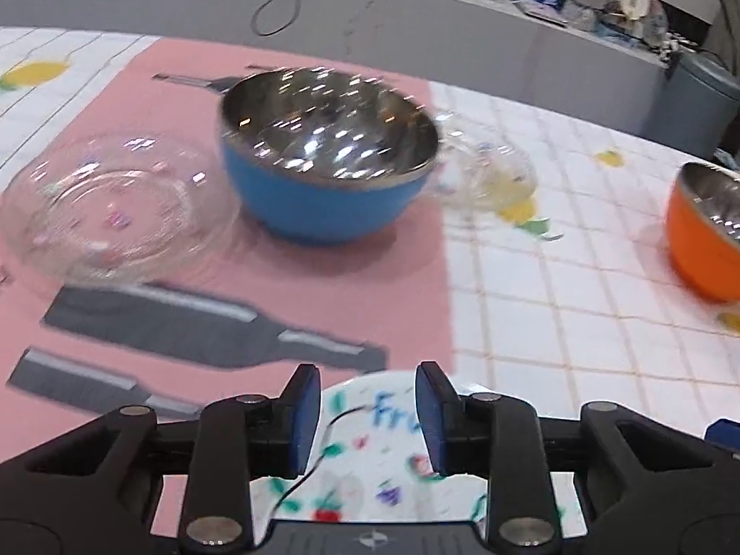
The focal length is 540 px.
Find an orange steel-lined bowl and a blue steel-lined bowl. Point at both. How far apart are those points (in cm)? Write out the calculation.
Orange steel-lined bowl: pixel (731, 244), depth ~ 30.0 cm
Blue steel-lined bowl: pixel (327, 154), depth ~ 31.5 cm
Gap across the image ~ 27.3 cm
Depth gap = 31.5 - 30.0 = 1.5 cm
Total distance = sqrt(gap across the image**2 + depth gap**2) = sqrt(27.3**2 + 1.5**2) = 27.3 cm
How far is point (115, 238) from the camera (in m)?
0.279
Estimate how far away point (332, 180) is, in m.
0.248
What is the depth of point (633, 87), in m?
1.490
